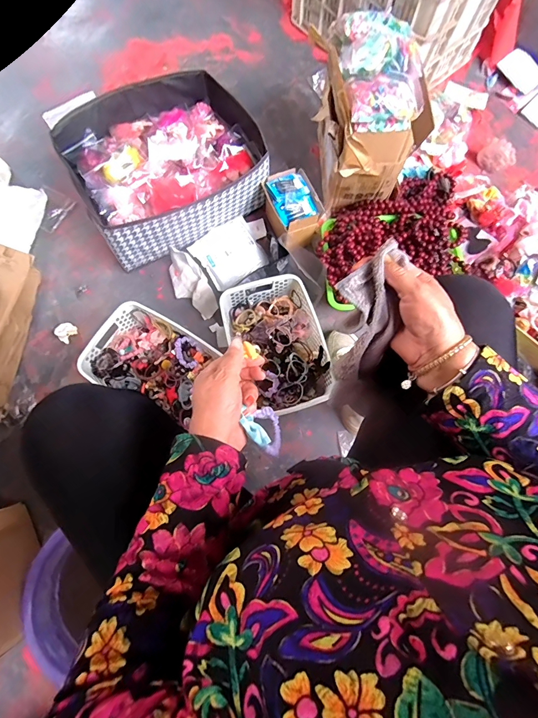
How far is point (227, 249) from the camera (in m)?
0.865
